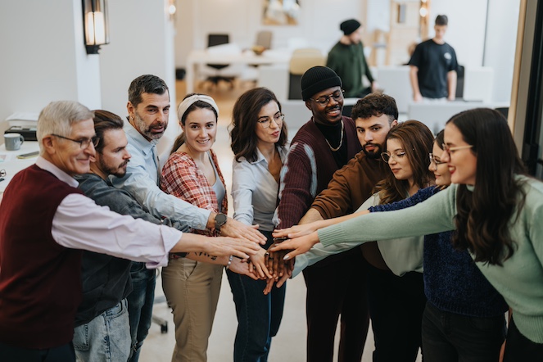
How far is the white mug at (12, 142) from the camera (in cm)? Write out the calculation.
Edge pixels: (4, 140), (24, 140)
True size ≈ 12.3 cm
Apparent size = 24 − 4 = 20 px
Focal length ≈ 640 px
Depth = focal length × true size ÷ apparent size = 640 × 12.3 ÷ 20 = 393.6 cm
